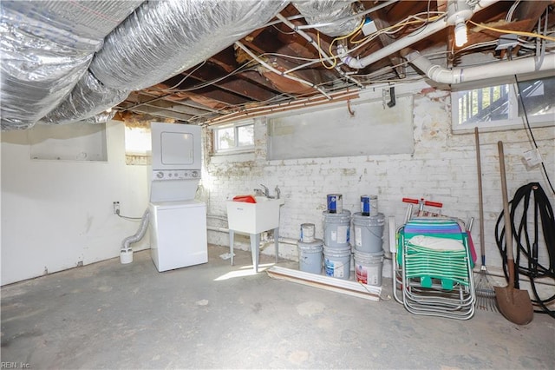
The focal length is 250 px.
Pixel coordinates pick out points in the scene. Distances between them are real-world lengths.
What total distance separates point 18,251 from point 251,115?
337cm

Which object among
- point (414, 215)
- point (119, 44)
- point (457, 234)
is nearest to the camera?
point (119, 44)

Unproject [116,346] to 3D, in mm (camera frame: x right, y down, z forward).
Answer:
(-1172, 1172, 1836)

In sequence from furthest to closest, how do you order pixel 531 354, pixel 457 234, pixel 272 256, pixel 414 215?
pixel 272 256 → pixel 414 215 → pixel 457 234 → pixel 531 354

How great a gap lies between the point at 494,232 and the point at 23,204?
202 inches

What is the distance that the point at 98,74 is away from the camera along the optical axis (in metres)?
1.69

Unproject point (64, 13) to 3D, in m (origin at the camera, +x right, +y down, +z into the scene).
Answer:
(-0.86, -0.69, 1.02)

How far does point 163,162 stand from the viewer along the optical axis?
11.3 feet

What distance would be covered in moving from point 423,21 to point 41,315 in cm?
386

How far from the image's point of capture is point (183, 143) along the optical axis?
3.62 metres

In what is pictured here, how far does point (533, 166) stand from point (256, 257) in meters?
2.91

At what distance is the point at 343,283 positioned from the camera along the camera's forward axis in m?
2.65

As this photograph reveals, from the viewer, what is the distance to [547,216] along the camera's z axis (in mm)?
2129

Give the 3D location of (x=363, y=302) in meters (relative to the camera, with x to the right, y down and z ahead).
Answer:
(0.81, 1.11, 2.37)

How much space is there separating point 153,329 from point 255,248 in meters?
1.38

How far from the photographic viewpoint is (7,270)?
9.52 ft

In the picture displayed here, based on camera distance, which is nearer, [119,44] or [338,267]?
[119,44]

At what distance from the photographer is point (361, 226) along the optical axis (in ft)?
8.78

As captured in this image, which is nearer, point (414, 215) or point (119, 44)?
point (119, 44)

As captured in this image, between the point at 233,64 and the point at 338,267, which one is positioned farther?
the point at 338,267

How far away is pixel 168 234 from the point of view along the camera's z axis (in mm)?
3227

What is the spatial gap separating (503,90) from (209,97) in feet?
10.2

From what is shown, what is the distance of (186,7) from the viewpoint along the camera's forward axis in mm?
1135
